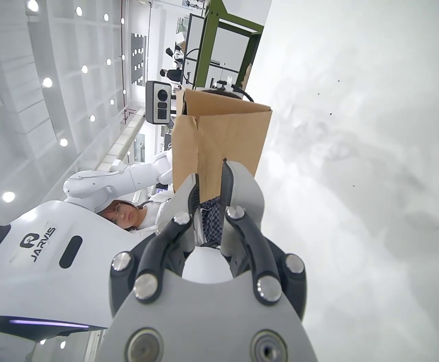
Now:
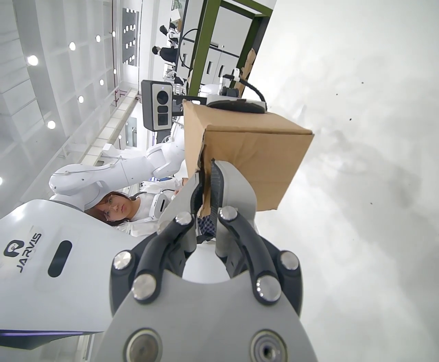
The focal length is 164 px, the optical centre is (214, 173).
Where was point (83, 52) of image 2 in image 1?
[94, 75]
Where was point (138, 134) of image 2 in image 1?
[146, 149]
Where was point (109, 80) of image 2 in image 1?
[119, 99]
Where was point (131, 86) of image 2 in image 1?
[140, 105]
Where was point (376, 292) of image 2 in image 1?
[368, 270]
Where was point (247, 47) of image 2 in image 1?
[245, 63]
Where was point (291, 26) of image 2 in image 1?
[278, 38]
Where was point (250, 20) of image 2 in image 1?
[247, 38]
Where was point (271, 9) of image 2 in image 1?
[263, 26]
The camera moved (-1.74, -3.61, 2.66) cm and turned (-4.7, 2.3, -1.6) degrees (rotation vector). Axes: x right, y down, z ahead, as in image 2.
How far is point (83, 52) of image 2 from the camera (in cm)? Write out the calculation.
Same point in image 1: (94, 75)
Lens distortion: too large to triangulate
Depth by eye ≈ 409.4 cm
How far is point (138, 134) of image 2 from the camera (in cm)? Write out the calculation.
Same point in image 1: (146, 149)
Lens distortion: small
With the camera's turn undone = (146, 149) rotated by (4.7, -2.3, 1.6) degrees = (138, 132)
Disparity in y = 132 - 134 = -2 px, too small to triangulate
Depth by eye ≈ 574.1 cm
